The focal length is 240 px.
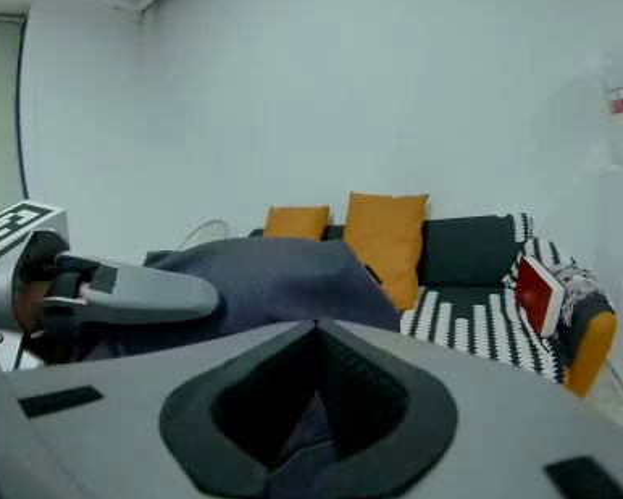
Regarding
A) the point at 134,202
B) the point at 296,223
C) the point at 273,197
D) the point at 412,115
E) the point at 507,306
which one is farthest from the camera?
the point at 134,202

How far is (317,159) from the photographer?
1.275 metres

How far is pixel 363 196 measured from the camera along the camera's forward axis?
3.880ft

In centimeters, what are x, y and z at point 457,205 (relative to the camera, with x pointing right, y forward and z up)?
(70.8, 105.8, 19.0)

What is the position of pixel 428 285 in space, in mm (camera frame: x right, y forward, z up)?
(567, 1139, -187)

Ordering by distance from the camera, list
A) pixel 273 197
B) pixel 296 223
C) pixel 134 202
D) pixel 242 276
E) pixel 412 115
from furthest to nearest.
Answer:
pixel 134 202, pixel 273 197, pixel 296 223, pixel 412 115, pixel 242 276

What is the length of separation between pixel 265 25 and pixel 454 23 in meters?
1.086

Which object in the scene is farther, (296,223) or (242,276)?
(296,223)

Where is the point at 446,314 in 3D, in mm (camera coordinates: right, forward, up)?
(513, 880, -264)

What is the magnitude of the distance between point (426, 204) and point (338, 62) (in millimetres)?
876

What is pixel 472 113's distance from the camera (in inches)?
34.44

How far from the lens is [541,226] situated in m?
0.903

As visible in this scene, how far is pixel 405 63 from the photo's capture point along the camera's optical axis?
902mm

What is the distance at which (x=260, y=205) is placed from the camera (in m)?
1.542

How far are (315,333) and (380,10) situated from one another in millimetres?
1450

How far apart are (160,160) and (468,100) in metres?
2.290

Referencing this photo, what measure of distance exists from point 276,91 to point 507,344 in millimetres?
1595

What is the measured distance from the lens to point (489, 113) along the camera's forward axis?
2.755ft

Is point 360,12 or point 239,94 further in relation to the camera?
point 239,94

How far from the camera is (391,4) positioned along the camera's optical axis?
793 mm

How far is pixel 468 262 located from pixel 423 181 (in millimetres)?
443

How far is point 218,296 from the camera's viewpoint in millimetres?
147

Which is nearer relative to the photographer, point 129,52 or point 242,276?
point 242,276
